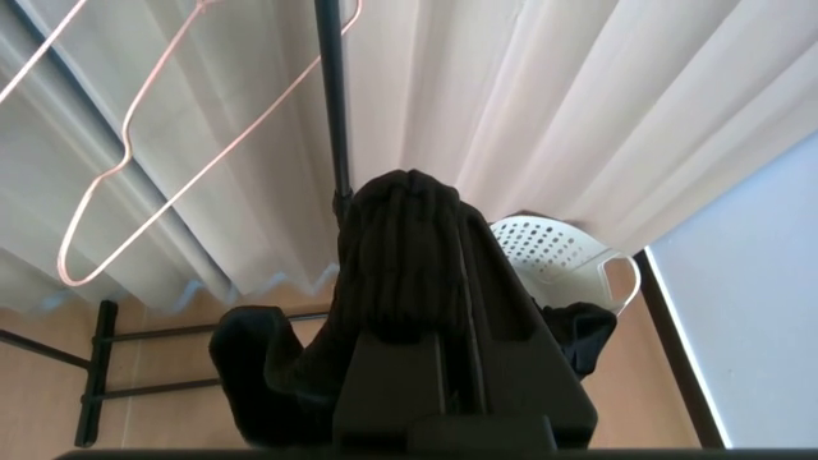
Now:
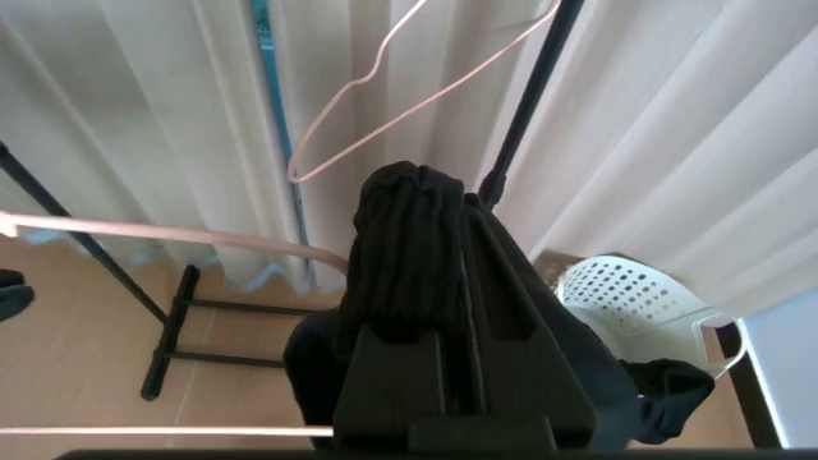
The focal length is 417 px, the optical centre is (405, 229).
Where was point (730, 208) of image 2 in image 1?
[606, 159]
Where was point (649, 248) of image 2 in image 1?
[552, 200]
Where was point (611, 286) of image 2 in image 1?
[525, 242]
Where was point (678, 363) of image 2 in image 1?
[588, 306]
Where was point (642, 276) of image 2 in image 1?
[549, 229]
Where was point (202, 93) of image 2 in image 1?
[35, 142]
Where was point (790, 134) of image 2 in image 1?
[635, 89]
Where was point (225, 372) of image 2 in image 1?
[162, 401]
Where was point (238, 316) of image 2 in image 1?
[166, 342]
